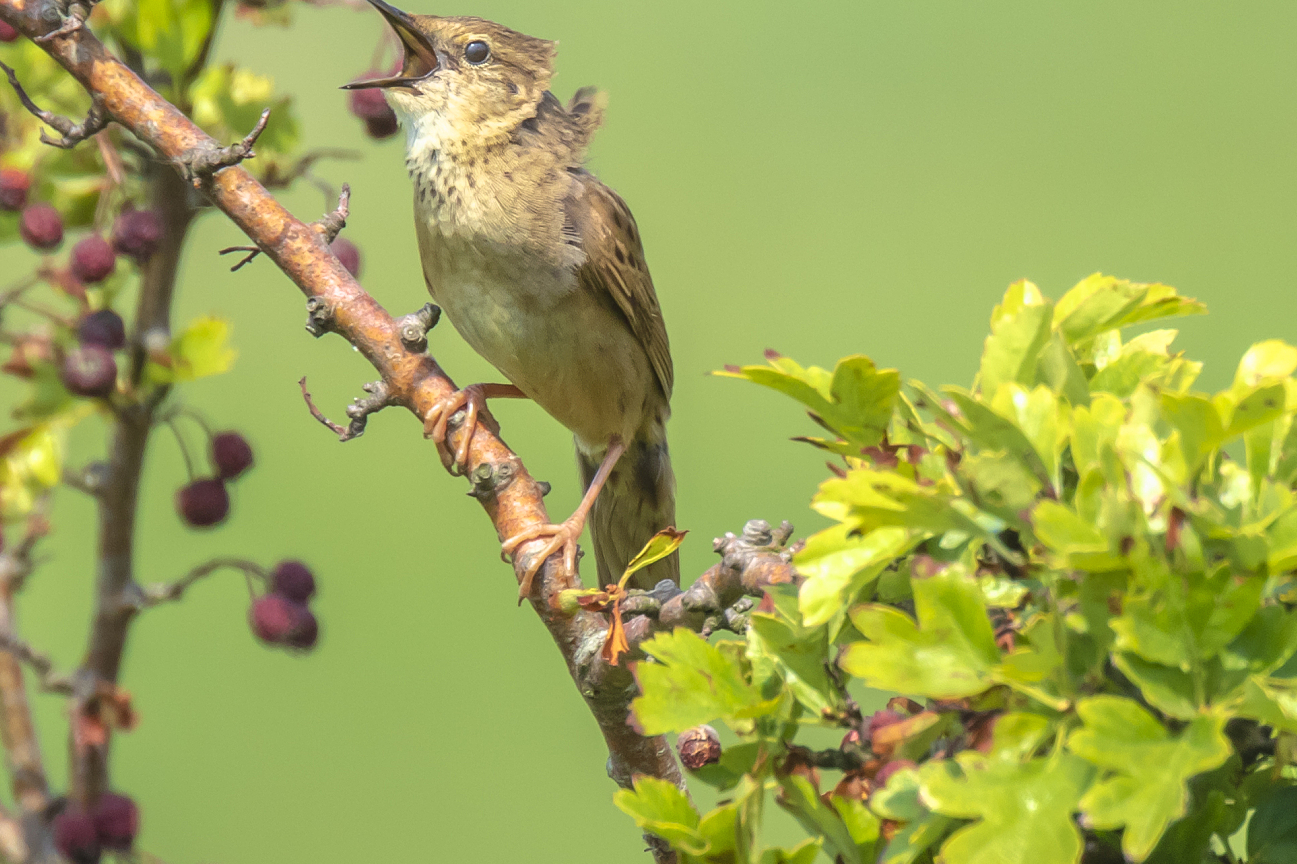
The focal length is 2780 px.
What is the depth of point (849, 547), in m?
0.32
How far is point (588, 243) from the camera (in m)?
0.53
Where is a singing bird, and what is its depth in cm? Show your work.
Position in the image: (539, 274)
Edges: (445, 20), (650, 585)
Apparent size = √((650 - 445)² + (585 - 20)²) = 601 px
Physical size ≈ 11.5 cm
Depth = focal length × physical size / apparent size = 2780 × 11.5 / 601 = 53.2 cm
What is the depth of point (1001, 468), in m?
0.31
